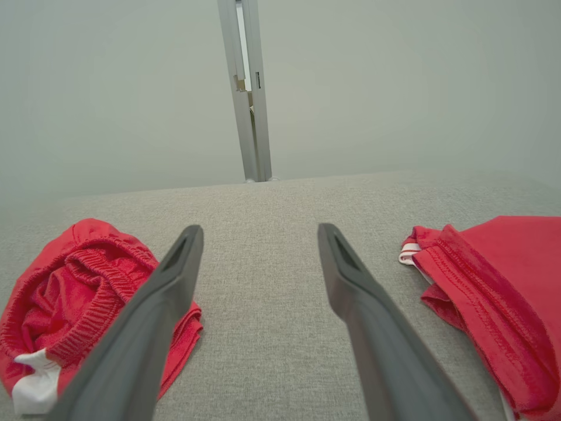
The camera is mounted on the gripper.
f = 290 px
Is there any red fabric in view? Yes, there is red fabric in view.
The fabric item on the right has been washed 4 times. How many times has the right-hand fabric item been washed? 4 times
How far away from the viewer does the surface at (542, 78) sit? 63.6 centimetres
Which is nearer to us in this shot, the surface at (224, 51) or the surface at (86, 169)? The surface at (224, 51)
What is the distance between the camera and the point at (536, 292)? 19.8 centimetres
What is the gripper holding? The gripper isn't holding anything; its fingers are open with nothing between them.
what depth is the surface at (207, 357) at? 20.8 centimetres
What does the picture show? Two gripper fingers reach over a grey textured surface with a crumpled red cloth item on each side and a pale wall or panel behind.
